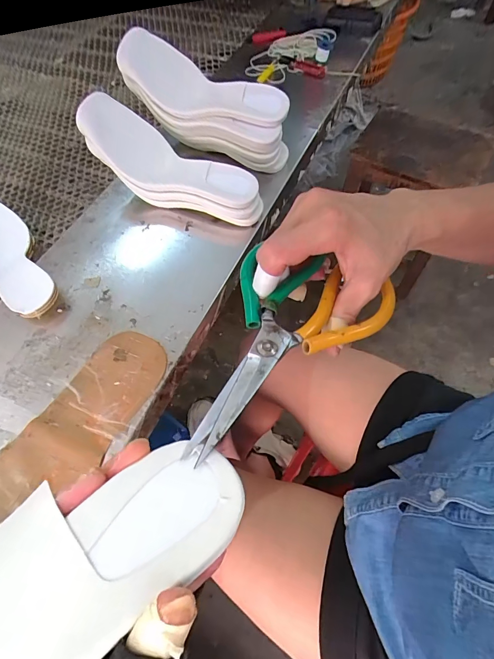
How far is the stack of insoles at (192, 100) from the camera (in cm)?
45.9
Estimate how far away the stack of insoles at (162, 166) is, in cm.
43.4
